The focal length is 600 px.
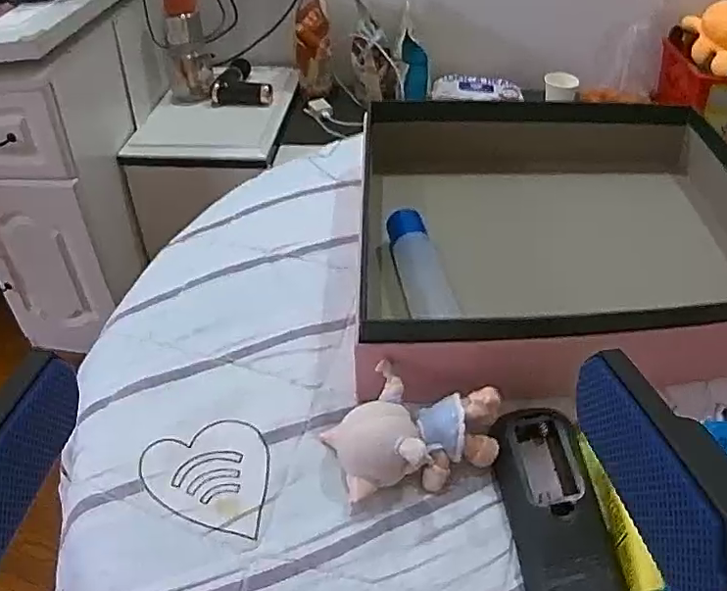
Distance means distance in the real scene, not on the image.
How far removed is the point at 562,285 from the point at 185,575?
0.275 metres

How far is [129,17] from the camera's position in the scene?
1.030m

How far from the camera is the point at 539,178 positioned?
46.0 centimetres

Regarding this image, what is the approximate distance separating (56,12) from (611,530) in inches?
40.57

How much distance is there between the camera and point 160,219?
115.7 cm

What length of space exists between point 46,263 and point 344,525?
1010 millimetres

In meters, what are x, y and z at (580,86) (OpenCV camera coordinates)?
(0.498, -0.451, 1.243)

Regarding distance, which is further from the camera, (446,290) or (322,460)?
(446,290)

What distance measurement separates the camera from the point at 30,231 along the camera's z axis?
3.294 ft

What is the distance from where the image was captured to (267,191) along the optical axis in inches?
17.97

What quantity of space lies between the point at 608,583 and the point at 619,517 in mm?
32

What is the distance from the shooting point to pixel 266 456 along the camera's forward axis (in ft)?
0.947

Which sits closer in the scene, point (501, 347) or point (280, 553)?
point (280, 553)

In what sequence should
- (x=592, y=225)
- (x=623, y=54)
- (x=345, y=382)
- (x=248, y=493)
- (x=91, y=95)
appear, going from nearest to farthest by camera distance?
1. (x=248, y=493)
2. (x=345, y=382)
3. (x=592, y=225)
4. (x=91, y=95)
5. (x=623, y=54)

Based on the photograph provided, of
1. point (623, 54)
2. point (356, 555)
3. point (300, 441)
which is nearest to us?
point (356, 555)

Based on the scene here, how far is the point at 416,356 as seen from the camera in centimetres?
29.2

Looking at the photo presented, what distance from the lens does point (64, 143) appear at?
881 millimetres

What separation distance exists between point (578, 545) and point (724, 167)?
0.314 m

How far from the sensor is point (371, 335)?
0.286 meters

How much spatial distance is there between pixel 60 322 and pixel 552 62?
1224 millimetres

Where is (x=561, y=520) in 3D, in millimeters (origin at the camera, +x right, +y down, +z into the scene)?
(88, 104, 249)

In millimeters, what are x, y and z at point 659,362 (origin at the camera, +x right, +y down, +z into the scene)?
(160, 42, 300)
